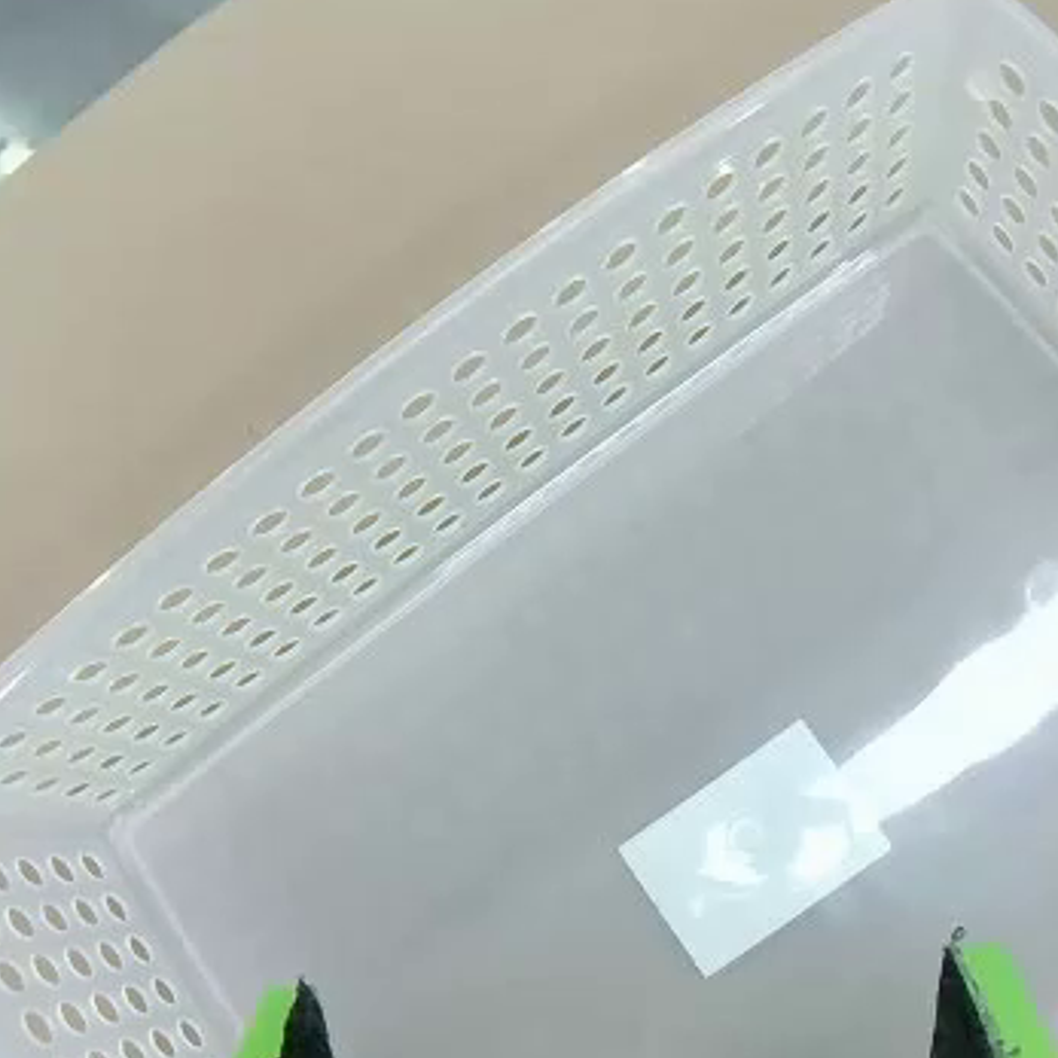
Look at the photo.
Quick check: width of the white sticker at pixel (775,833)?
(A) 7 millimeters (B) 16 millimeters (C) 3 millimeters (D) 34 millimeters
D
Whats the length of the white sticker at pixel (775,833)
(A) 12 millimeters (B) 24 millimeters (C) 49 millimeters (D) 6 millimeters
C
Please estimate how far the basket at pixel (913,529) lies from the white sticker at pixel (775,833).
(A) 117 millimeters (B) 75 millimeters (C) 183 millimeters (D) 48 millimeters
B
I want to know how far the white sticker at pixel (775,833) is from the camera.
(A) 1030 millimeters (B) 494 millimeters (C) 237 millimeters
C
